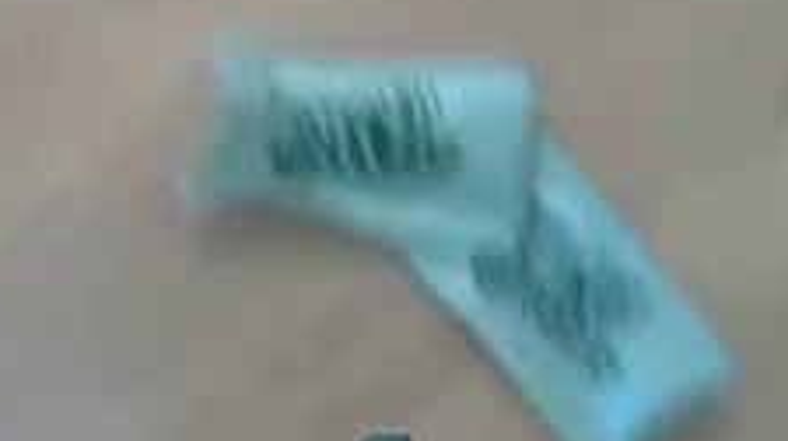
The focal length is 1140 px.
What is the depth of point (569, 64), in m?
0.216
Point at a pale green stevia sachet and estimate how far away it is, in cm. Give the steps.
Location: (376, 145)
Edge pixels: (214, 139), (529, 160)
Size in the image = sqrt((529 - 214)^2 + (160 - 139)^2) = 316 px
Physical size: about 5.7 cm
Depth = focal length * physical size / size in the image = 1140 * 5.7 / 316 = 20.6 cm
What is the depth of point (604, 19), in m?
0.218
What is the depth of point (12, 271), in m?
0.198
